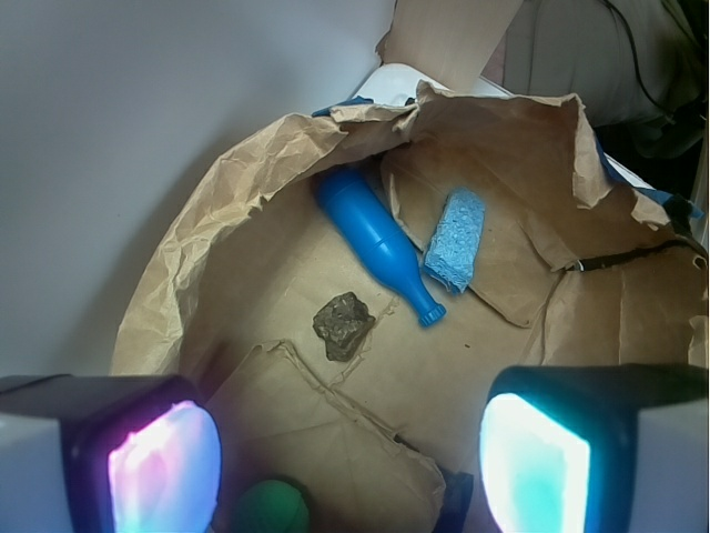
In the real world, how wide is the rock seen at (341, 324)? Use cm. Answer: 3.4 centimeters
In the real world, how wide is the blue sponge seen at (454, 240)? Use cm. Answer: 2.9 centimeters
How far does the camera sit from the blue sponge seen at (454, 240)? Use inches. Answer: 8.8 inches
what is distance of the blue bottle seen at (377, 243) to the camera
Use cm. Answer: 22.1 centimeters
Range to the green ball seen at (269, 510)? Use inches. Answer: 7.2 inches
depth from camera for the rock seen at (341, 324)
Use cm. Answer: 20.8 centimeters
